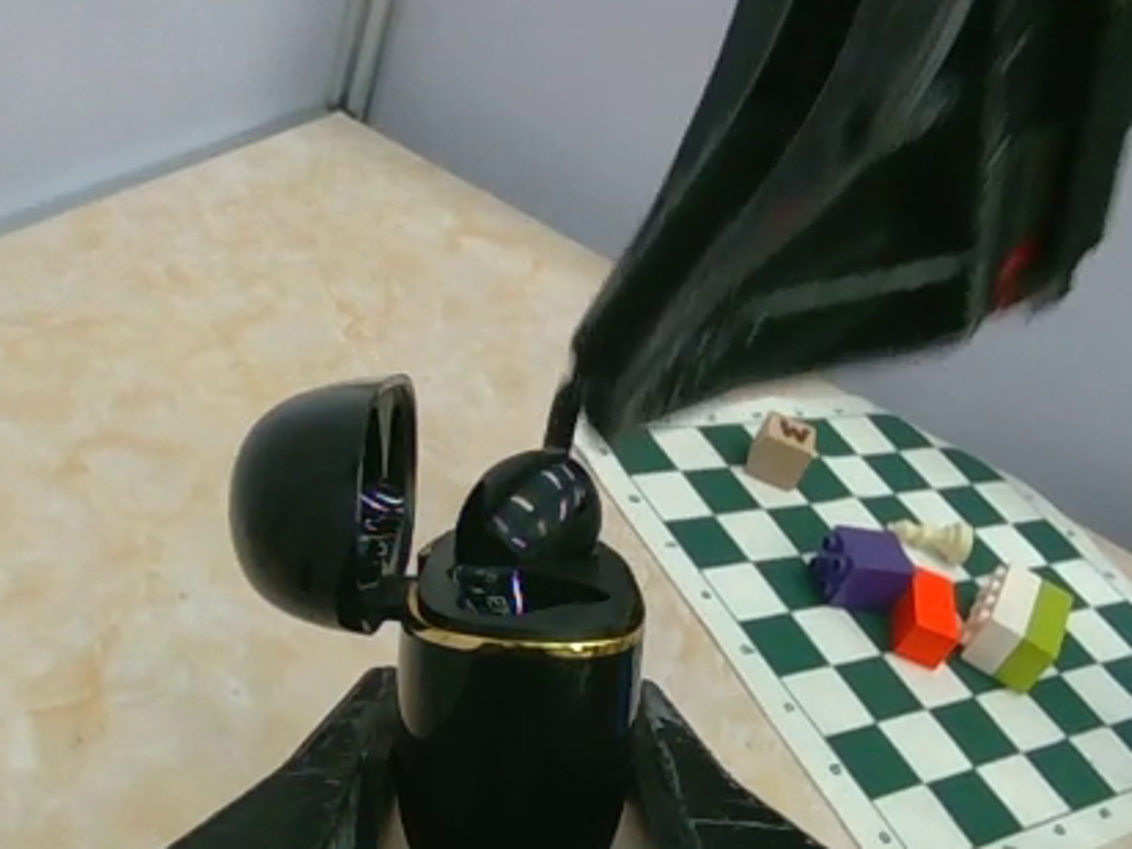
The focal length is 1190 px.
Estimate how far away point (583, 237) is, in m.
0.93
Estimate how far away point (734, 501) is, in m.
0.68
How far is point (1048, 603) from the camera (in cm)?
64.2
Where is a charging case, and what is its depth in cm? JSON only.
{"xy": [512, 751], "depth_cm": 10.3}
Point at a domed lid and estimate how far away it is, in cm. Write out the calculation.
Position in the image: (322, 504)
Opposite edges: (322, 388), (322, 625)
Apparent span = 625 - 388 = 237 px
Real span: about 2.1 cm
Depth = focal length * real span / apparent span = 1190 * 2.1 / 237 = 10.5 cm
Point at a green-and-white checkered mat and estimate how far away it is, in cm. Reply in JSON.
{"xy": [1083, 751], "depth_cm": 61.3}
